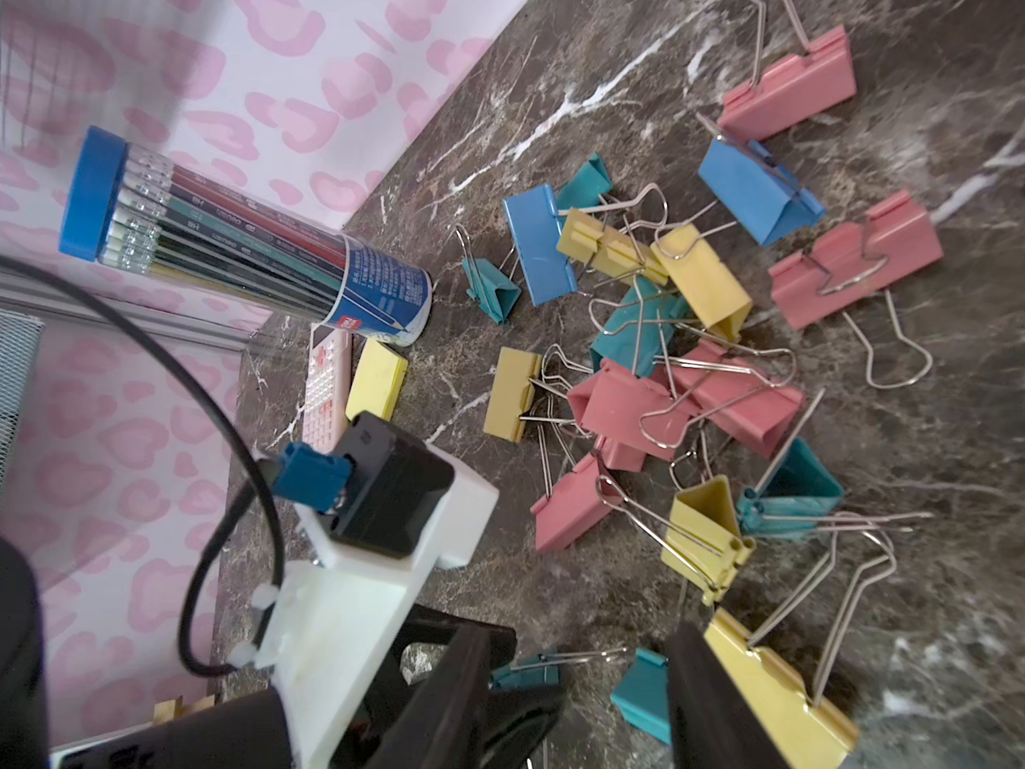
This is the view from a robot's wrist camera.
If you moved straight from the lens to each object at the same pace, which trip, to the yellow clip located at (518, 364) or the pink clip located at (854, 260), would be quicker?
Answer: the pink clip
If a robot asked for the leftmost of the pink clip located at (854, 260) and the yellow clip located at (518, 364) picked the pink clip located at (854, 260), did it make a mistake?
Answer: yes
If an editor dragged the two together until they overlapped, respecting occlusion by depth, which of the yellow clip located at (518, 364) or the pink clip located at (854, 260) would stay fully visible?
Answer: the pink clip
Using pixel coordinates with the origin at the top-left corner, does the pink clip located at (854, 260) have a larger x value than the yellow clip located at (518, 364)?
Answer: yes
